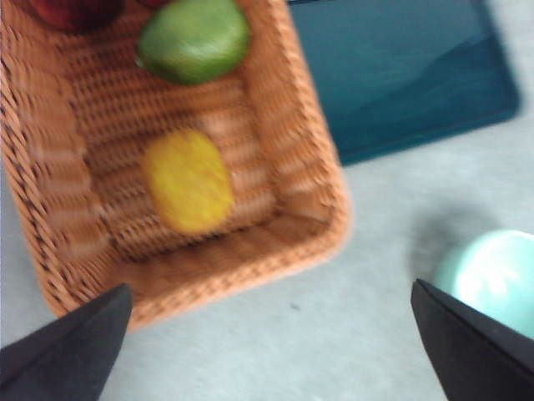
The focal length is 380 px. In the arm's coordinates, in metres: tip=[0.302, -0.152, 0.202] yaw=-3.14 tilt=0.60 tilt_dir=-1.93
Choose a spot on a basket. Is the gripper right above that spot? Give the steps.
Basket: at (50, 210)
Spot straight below the gripper: (231, 286)
Gap right in the picture ~ -0.105 m
Gap up in the picture ~ 0.045 m
Picture right, in the arm's axes = (cos(yaw), sin(yaw)) = (cos(-3.14), sin(-3.14)) = (-1.000, -0.002)
Picture up, in the arm's axes = (-sin(yaw), cos(yaw)) = (0.002, -1.000)
Move = gap right * picture right + gap up * picture up = -0.105 * (-1.000, -0.002) + 0.045 * (0.002, -1.000) = (0.105, -0.045) m
Target = tip + move = (0.302, -0.152) + (0.105, -0.045) = (0.407, -0.197) m
Distance to move = sqrt(0.105**2 + (-0.045)**2) = 0.114 m
Lined up (within 0.02 m)? 0.114 >= 0.02, so no
